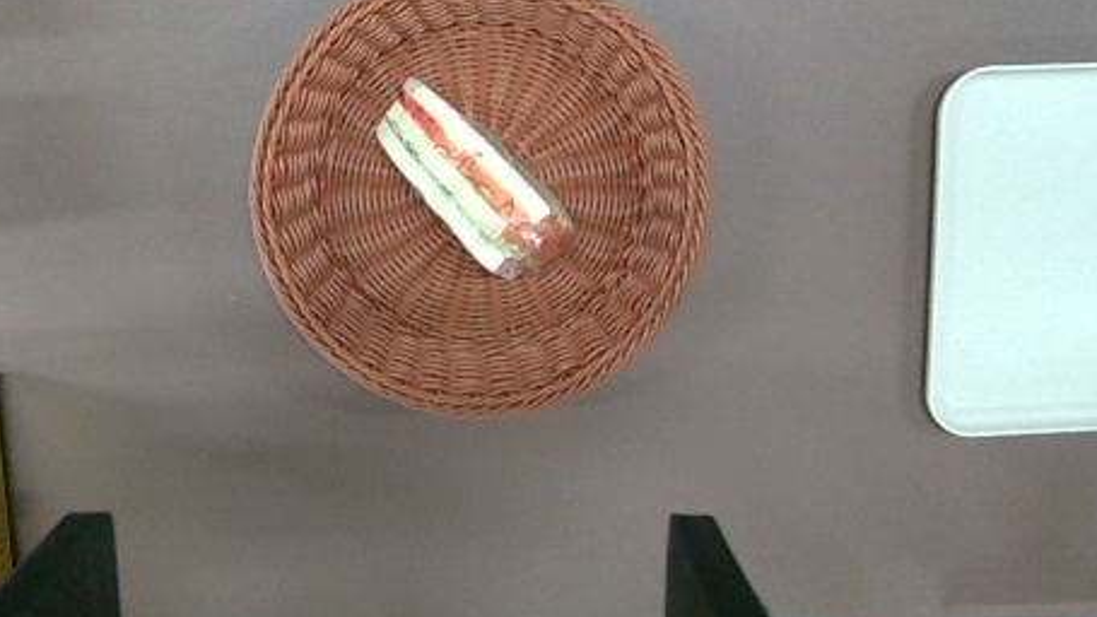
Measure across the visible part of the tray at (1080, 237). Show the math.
Real size ≈ 25.8 cm
Edge pixels: (1080, 66), (1080, 430)
Apparent size = 430 - 66 = 364 px
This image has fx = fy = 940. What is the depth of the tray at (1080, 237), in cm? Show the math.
Distance = focal length * real size / apparent size = 940 * 25.8 / 364 = 66.6 cm
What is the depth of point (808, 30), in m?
0.623
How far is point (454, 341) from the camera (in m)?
0.626
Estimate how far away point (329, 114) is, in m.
0.591
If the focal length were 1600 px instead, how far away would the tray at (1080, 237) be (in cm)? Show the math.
Distance = focal length * real size / apparent size = 1600 * 25.8 / 364 = 113.4 cm
